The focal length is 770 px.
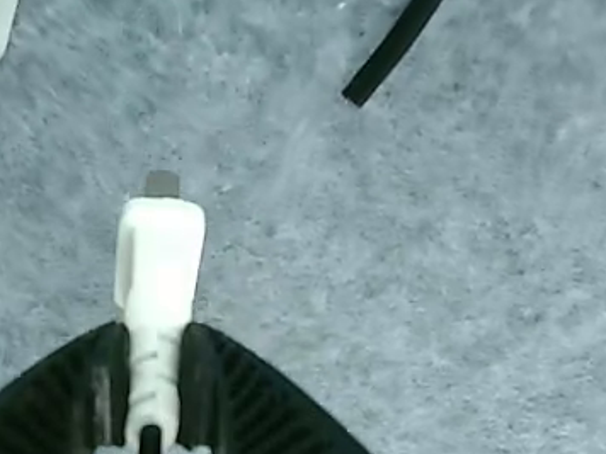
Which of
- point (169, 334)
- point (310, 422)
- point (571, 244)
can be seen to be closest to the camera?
point (310, 422)

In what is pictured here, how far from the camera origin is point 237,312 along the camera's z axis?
20.8cm

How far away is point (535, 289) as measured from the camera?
0.208 meters

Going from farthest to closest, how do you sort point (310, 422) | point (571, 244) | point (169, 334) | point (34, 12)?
point (571, 244), point (34, 12), point (169, 334), point (310, 422)

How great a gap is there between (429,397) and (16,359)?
0.119 meters

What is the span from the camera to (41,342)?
211 mm

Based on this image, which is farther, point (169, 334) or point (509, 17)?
point (509, 17)

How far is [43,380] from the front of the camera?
108 millimetres

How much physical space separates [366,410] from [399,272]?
50mm

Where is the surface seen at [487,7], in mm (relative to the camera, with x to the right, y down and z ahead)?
(38, -46, 166)

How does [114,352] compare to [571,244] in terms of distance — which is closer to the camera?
[114,352]

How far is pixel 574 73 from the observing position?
0.575 ft

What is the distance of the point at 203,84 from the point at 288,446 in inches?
3.72

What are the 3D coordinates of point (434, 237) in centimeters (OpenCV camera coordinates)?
(3.3, 0.2, 19.7)

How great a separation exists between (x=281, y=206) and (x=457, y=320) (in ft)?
0.195

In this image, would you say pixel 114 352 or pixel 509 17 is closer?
pixel 114 352

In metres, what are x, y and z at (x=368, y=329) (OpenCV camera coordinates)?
(0.018, 0.028, 0.213)

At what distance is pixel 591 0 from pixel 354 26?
0.159ft

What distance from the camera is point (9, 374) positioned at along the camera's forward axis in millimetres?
218

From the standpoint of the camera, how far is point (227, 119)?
0.176 meters

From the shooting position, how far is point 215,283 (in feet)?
0.663

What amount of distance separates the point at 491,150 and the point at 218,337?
3.45 inches

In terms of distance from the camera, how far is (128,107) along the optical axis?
0.173 meters
